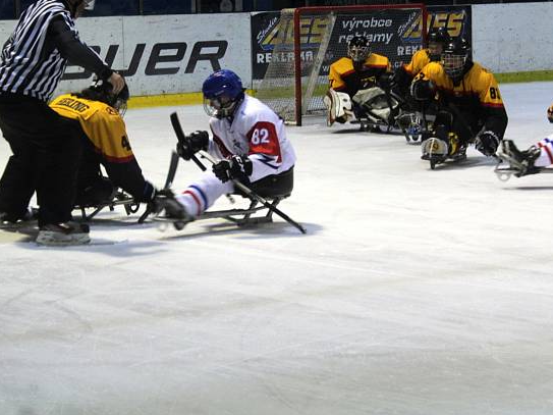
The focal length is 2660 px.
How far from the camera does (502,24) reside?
121 ft

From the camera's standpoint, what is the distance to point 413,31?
96.2ft

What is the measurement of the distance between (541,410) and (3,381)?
176cm

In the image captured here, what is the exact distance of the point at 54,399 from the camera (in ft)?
25.8

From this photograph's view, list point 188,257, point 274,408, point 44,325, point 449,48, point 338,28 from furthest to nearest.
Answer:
point 338,28 → point 449,48 → point 188,257 → point 44,325 → point 274,408

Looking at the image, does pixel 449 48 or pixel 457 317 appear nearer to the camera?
pixel 457 317

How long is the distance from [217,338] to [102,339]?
41 cm

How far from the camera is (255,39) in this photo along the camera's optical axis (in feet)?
111

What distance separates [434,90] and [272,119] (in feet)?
20.9

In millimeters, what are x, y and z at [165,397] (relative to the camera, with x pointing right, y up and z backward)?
(-330, -563, -7887)

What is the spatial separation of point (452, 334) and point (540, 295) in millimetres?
1364

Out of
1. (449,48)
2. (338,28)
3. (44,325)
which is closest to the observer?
(44,325)

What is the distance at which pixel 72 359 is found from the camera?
8.80 meters

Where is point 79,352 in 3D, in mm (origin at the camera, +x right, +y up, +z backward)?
(-665, -490, -8986)

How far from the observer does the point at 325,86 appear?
28520 mm

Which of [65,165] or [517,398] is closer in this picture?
[517,398]

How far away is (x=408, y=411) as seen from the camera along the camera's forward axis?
24.7ft

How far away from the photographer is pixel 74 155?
13231 millimetres

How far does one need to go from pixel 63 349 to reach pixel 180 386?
1070 mm

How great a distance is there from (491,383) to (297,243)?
530 cm

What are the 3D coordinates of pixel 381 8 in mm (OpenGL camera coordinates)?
(1131, 2140, -28633)

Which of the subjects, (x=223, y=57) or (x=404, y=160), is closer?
(x=404, y=160)

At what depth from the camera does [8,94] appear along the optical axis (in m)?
13.3
